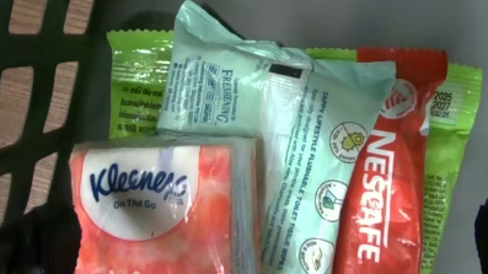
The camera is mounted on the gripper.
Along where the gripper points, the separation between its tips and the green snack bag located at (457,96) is 62 mm.
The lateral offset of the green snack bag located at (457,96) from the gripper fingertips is 68 mm to the right.
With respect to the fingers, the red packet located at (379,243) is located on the right.
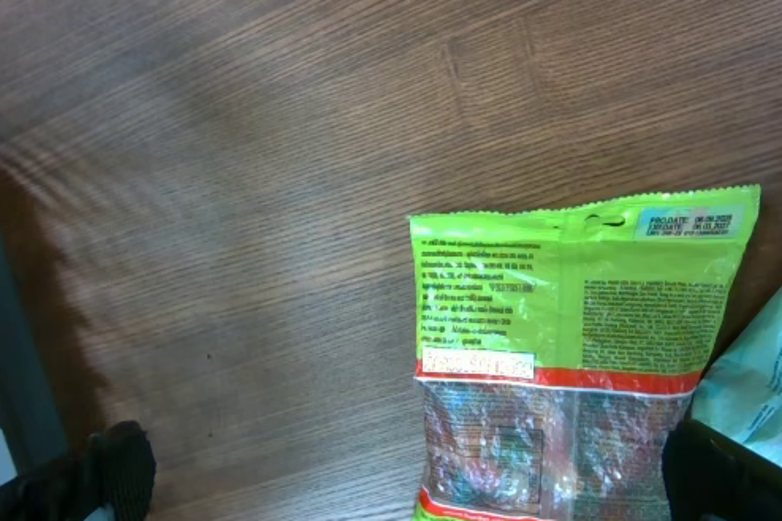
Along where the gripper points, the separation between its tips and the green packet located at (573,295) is 120 mm.
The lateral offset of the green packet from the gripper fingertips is 69 mm to the right.
